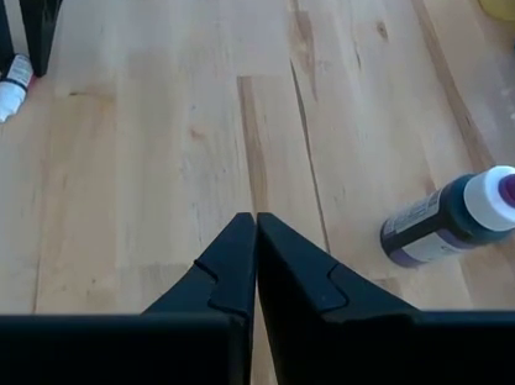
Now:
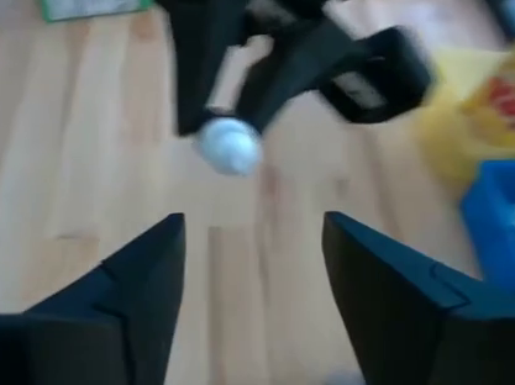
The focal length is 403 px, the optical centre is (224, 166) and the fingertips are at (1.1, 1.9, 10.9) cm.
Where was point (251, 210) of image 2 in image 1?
[284, 58]
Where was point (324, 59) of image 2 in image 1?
out of view
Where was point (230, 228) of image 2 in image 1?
[261, 77]
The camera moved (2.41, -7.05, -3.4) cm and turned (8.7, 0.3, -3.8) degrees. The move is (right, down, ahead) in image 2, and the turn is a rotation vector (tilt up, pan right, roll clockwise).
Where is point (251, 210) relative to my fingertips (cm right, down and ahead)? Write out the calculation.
Match in image 1: (284, 58)
Lens distortion: small
Without the rotation = (284, 58) rotated by (-8.7, -0.3, 3.8) degrees = (285, 125)
Parallax in y = 125 - 210 = -85 px
Pixels from centre = 125 - 166 = -41 px
Depth = (focal length × move down - pixels from centre × move ahead) / parallax = (403 × (-7.05) - (-41) × (-3.4)) / (-85) = (-2841.15 - 139.4) / (-85) = -2980.55 / (-85) = 35.1 cm
Right of the camera = (x - centre x) × depth / focal length = (251 - 224) × 35.1 / 403 = 2.4 cm
Down from the camera = (y - centre y) × depth / focal length = (210 - 166) × 35.1 / 403 = 3.8 cm
From the fingertips = (right, down, depth) - fingertips = (2.4, 3.8, 35.1) - (1.1, 1.9, 10.9) = (1.3, 1.9, 24.2) cm
Between the fingers? no
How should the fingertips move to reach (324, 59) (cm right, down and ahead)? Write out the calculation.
Match in image 1: out of view, so can't triangulate
Depth by eye ≈ 17.6 cm
Right of the camera = (x - centre x) × depth / focal length = (324 - 224) × 17.6 / 403 = 4.4 cm
Down from the camera = (y - centre y) × depth / focal length = (59 - 166) × 17.6 / 403 = -4.7 cm
From the fingertips = (right, down, depth) - fingertips = (4.4, -4.7, 17.6) - (1.1, 1.9, 10.9) = (3.3, -6.6, 6.7) cm
Between the fingers? no
